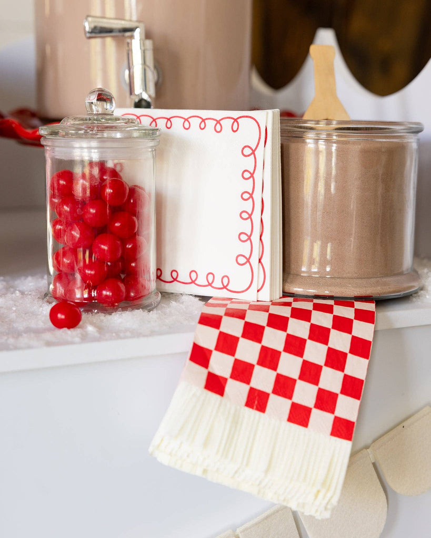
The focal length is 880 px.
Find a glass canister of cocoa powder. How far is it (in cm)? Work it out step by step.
Location: (348, 207)
Edges: (347, 121), (350, 297)
Apparent span = sqrt((350 - 347)^2 + (297 - 121)^2) = 176 px
Physical span ≈ 12.2 cm
Distance = focal length * physical span / apparent span = 880 * 12.2 / 176 = 61.0 cm
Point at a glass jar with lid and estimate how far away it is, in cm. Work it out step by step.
Location: (100, 208)
Edges: (97, 88), (106, 310)
Apparent span = sqrt((106 - 97)^2 + (310 - 88)^2) = 222 px
Physical span ≈ 14.6 cm
Distance = focal length * physical span / apparent span = 880 * 14.6 / 222 = 57.9 cm
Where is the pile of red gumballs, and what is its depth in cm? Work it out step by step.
Location: (99, 237)
Edges: (90, 162), (108, 307)
Apparent span = sqrt((108 - 90)^2 + (307 - 162)^2) = 146 px
Physical span ≈ 9.5 cm
Distance = focal length * physical span / apparent span = 880 * 9.5 / 146 = 57.3 cm
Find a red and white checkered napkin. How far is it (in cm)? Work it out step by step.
Location: (271, 397)
Edges: (217, 479), (336, 300)
Apparent span = sqrt((336 - 217)^2 + (479 - 300)^2) = 215 px
Physical span ≈ 13.4 cm
Distance = focal length * physical span / apparent span = 880 * 13.4 / 215 = 54.8 cm
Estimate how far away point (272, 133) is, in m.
0.59
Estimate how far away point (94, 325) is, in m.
0.56
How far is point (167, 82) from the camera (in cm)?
69.1
